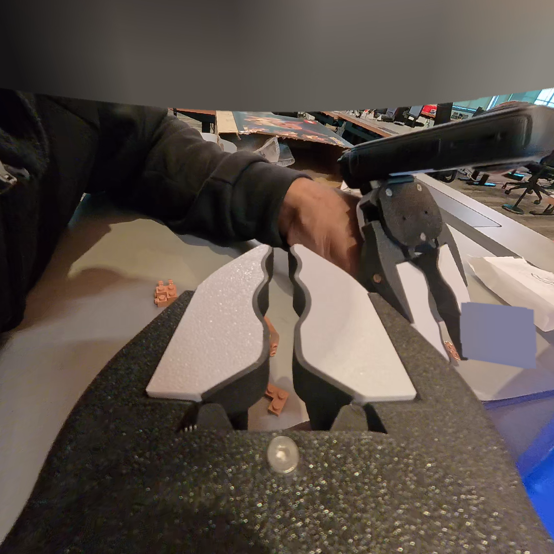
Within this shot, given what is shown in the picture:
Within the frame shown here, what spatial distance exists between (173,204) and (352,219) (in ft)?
0.70

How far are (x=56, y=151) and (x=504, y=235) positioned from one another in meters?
0.63

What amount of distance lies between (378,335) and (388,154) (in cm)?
14.7

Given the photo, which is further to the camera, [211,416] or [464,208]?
[464,208]

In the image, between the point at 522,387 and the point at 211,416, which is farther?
the point at 522,387

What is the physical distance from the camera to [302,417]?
0.18 m

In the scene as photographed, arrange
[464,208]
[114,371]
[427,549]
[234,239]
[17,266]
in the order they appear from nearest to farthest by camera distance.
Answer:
[427,549] < [114,371] < [17,266] < [234,239] < [464,208]

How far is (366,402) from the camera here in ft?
0.21

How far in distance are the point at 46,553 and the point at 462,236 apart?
21.07 inches

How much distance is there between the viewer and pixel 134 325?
0.701 ft

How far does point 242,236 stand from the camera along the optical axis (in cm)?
30.2

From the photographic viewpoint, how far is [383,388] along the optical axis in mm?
66

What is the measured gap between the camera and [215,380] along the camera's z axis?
67 millimetres

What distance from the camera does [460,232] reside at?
1.479 feet

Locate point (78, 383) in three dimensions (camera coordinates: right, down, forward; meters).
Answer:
(-0.124, 0.066, 0.174)

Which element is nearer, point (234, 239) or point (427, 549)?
point (427, 549)

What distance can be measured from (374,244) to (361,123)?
2981 millimetres

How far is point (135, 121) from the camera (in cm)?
27.8

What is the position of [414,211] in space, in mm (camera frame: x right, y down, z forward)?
(101, -48, 196)

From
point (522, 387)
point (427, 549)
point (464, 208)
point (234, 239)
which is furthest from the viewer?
point (464, 208)

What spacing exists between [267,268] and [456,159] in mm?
126

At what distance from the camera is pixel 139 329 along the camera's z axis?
21.2cm

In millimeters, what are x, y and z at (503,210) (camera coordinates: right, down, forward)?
(2836, -835, 3304)
